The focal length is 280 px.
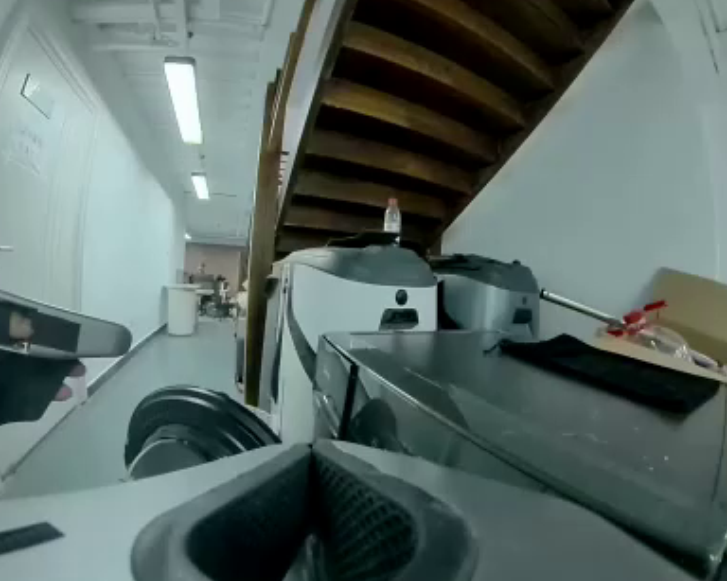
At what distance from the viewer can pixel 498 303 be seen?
1247mm

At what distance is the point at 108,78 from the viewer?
1326 millimetres

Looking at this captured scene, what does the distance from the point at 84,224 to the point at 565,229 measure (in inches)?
118.63

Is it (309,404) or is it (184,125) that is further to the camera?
(184,125)

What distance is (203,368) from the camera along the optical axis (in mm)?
2410

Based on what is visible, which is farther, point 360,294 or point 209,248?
point 209,248

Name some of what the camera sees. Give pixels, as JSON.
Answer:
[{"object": "door", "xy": [33, 180]}]

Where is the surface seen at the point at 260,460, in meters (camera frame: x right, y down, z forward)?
(-0.033, 0.057, 0.082)

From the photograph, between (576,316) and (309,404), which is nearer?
(309,404)

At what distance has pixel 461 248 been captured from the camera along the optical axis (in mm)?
2023

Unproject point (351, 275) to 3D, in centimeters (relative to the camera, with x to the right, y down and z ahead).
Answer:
(-3.7, -4.6, 87.0)

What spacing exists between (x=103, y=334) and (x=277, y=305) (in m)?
0.994

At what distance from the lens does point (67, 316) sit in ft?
0.378

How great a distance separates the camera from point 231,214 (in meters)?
3.737

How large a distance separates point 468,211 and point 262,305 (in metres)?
1.540

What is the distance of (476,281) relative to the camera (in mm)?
1274

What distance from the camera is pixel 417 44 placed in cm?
109.7

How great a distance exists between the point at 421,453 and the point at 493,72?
1.732 m
